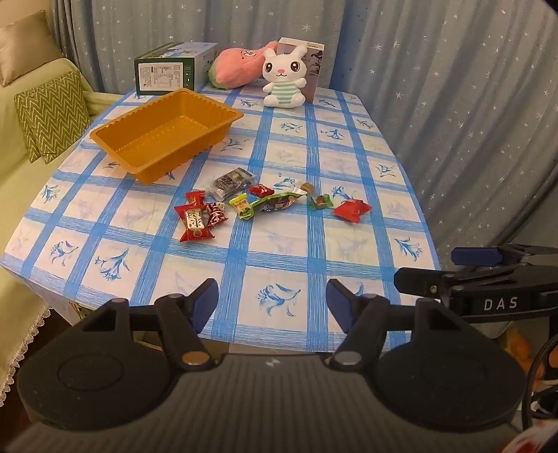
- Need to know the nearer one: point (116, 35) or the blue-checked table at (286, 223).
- the blue-checked table at (286, 223)
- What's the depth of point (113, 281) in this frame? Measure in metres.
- 0.312 metres
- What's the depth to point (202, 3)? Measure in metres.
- 0.742 metres
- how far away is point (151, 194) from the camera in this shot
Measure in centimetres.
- 42.7 centimetres
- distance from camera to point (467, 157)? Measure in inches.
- 34.2 inches
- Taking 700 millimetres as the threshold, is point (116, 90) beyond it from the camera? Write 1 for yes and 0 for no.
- 1
